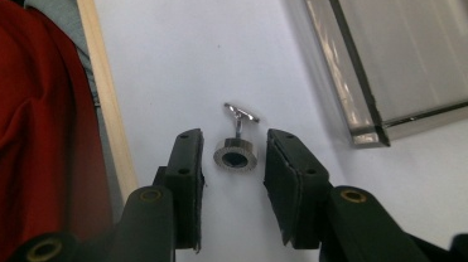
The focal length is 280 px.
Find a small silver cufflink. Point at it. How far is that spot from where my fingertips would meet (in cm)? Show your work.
Where the fingertips would meet: pixel (231, 150), depth ≈ 11.2 cm
Small silver cufflink: pixel (235, 154), depth ≈ 10.8 cm
Forward = object depth - fingertip depth = 10.8 - 11.2 = -0.4 cm
Right of the fingertips ≈ 0.1 cm
Down from the fingertips ≈ 0.1 cm
Total distance = √(forward² + right² + down²) = √((-0.4)² + 0.1² + 0.1²) = 0.4 cm
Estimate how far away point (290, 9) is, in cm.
12.4
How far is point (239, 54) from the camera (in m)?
0.13
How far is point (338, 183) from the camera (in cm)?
11.5
